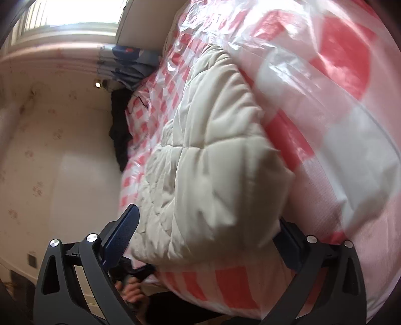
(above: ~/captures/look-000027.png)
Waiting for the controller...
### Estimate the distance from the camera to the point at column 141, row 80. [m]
0.961 m

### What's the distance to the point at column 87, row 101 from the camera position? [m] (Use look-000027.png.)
1.156 m

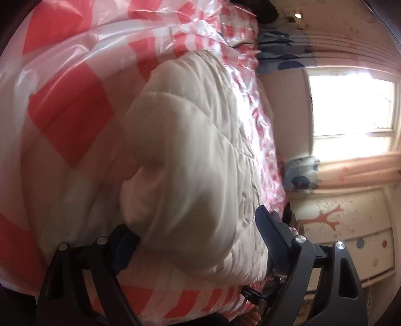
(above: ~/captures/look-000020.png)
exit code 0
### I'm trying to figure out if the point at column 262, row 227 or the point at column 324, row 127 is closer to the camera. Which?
the point at column 262, row 227

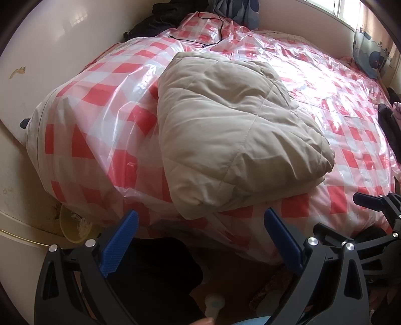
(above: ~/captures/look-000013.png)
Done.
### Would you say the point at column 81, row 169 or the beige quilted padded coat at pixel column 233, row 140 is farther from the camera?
the point at column 81, row 169

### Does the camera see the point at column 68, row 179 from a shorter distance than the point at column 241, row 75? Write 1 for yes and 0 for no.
0

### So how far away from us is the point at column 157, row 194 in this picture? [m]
0.226 m

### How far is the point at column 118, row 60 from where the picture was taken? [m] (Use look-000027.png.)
0.813 m

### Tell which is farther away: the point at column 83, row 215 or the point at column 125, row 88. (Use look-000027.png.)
the point at column 125, row 88

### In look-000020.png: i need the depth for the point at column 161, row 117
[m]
0.073 m

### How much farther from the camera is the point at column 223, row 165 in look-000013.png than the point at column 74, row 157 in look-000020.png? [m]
0.062 m

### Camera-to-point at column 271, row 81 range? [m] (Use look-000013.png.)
0.195 m

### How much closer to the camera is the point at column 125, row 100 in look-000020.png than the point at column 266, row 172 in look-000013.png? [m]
0.025 m

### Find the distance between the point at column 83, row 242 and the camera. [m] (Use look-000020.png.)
0.068 m

